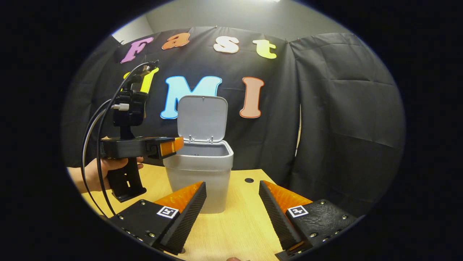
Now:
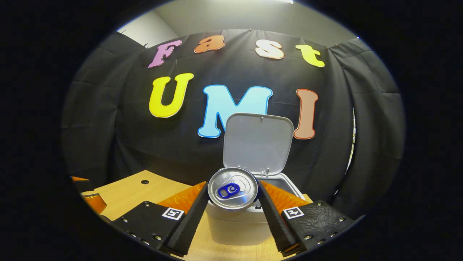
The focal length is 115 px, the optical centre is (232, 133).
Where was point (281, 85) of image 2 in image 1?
[230, 74]
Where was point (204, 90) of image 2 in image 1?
[166, 80]
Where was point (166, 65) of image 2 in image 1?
[137, 60]
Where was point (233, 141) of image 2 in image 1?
[183, 117]
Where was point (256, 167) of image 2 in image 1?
[203, 136]
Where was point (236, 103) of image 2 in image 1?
[191, 90]
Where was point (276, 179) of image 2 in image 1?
[220, 145]
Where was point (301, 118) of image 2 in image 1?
[246, 100]
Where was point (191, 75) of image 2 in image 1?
[157, 69]
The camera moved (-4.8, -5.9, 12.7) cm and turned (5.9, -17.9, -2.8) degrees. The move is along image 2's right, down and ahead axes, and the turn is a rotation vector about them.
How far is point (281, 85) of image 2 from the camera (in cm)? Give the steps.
Same point in image 1: (230, 74)
Lens distortion: too large to triangulate
Depth by eye: about 49.0 cm
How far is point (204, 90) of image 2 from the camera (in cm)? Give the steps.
Same point in image 1: (166, 80)
Lens distortion: too large to triangulate
Depth by eye: about 52.3 cm
